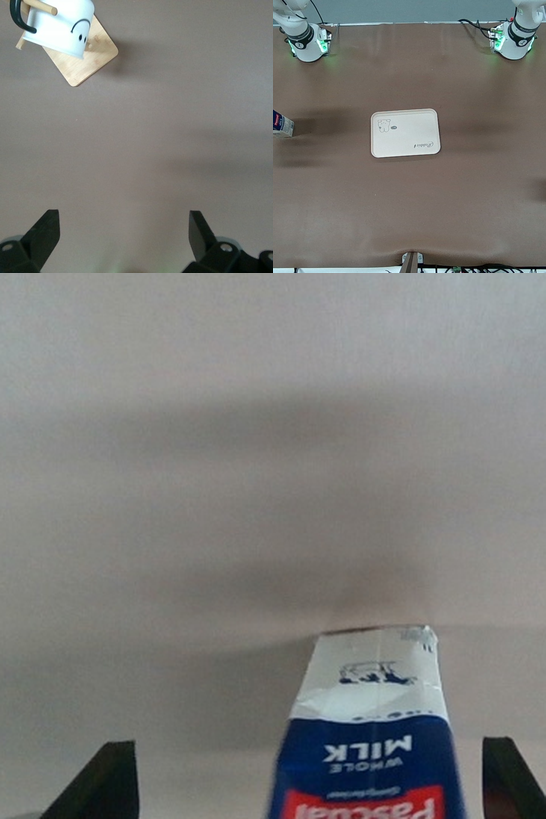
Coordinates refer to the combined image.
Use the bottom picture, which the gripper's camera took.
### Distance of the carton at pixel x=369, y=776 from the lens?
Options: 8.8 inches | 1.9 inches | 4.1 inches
8.8 inches

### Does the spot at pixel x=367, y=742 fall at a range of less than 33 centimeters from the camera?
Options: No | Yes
Yes

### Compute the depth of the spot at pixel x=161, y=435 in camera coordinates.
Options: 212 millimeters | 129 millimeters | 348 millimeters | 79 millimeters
348 millimeters

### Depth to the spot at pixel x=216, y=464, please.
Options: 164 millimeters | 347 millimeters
347 millimeters

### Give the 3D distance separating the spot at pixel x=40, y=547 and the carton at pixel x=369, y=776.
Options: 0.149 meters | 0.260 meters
0.260 meters

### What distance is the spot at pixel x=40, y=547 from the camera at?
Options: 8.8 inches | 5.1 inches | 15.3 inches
15.3 inches

